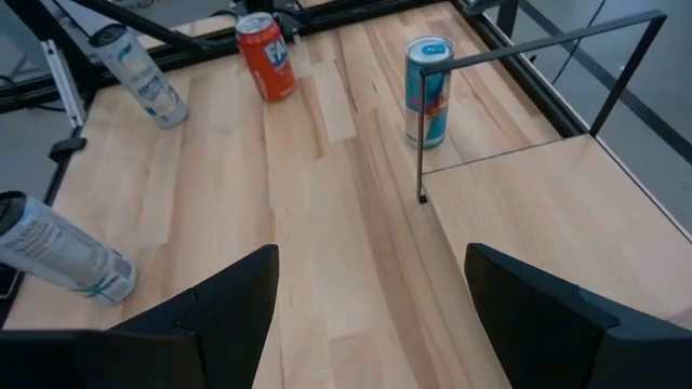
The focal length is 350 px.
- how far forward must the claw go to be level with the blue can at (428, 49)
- Around 0.319 meters forward.
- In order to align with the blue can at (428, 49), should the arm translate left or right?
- Pretty sure it's right.
